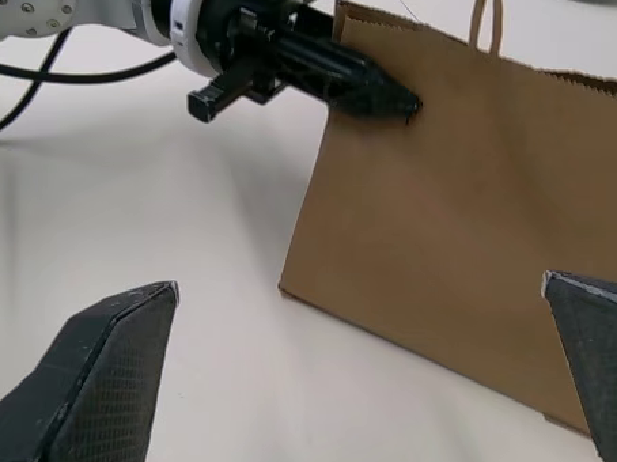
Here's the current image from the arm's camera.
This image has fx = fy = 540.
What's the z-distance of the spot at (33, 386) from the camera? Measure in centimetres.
6.4 cm or so.
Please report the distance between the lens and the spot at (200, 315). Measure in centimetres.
29.4 cm or so.
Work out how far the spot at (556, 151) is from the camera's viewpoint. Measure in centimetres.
That's 20.7 cm.
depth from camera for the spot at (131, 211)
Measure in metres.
I'd say 0.338 m.
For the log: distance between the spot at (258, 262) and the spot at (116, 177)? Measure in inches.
4.6 in
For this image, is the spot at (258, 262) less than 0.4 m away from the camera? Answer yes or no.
yes
